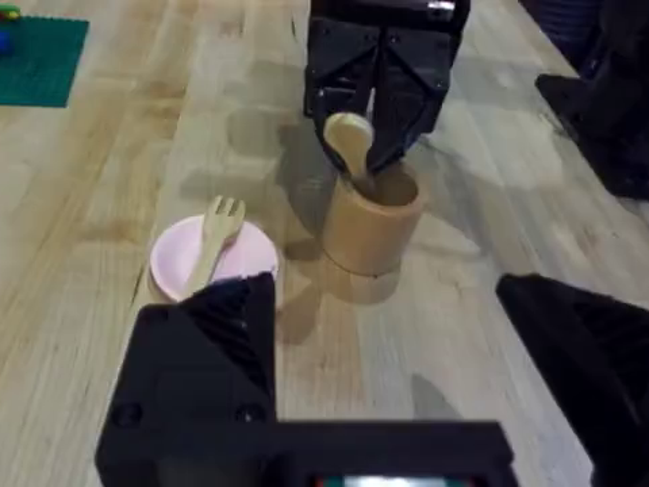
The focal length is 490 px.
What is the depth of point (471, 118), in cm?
49.2
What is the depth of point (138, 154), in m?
0.389
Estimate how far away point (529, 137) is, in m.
0.481
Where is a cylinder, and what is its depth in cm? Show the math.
Position in the image: (371, 222)
Edge pixels: (330, 203), (413, 229)
Size in pixels = sqrt((413 - 330)^2 + (229 - 203)^2) = 87 px
Real size ≈ 5.4 cm
Distance = focal length * real size / size in pixels = 490 * 5.4 / 87 = 30.4 cm
